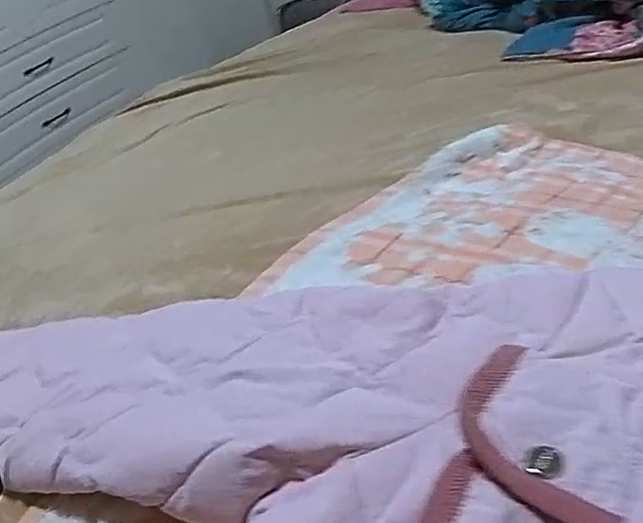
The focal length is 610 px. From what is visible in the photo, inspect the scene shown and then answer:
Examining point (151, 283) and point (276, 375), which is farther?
point (151, 283)

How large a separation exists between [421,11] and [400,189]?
3.844ft

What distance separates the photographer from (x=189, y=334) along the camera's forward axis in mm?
381

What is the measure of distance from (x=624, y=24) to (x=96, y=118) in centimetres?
187.3

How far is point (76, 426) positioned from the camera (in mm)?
325

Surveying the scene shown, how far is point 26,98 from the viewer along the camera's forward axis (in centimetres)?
192.7

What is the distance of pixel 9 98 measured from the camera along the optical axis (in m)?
1.873

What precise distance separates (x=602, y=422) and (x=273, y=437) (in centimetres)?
14.4

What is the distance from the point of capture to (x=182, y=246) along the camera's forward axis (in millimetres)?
591

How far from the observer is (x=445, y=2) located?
49.58 inches

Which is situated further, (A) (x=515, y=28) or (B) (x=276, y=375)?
(A) (x=515, y=28)

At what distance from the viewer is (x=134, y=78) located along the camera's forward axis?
227.0 centimetres

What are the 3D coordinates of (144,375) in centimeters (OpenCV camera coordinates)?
(-10.8, 6.4, 35.2)

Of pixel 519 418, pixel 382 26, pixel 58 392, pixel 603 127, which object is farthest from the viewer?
pixel 382 26

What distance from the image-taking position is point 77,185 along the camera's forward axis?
0.903 meters

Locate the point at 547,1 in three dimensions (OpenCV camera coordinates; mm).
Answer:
(361, -467, 937)

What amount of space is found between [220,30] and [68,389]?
247.3cm

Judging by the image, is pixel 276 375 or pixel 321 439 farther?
pixel 276 375

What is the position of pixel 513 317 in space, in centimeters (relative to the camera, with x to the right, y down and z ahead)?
(10.5, 2.9, 32.0)

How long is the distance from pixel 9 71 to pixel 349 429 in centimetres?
208.5

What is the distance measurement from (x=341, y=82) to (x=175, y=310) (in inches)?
27.13

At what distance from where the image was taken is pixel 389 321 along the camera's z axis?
33.7 centimetres

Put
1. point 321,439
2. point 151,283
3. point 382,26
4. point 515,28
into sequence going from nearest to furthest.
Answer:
point 321,439
point 151,283
point 515,28
point 382,26
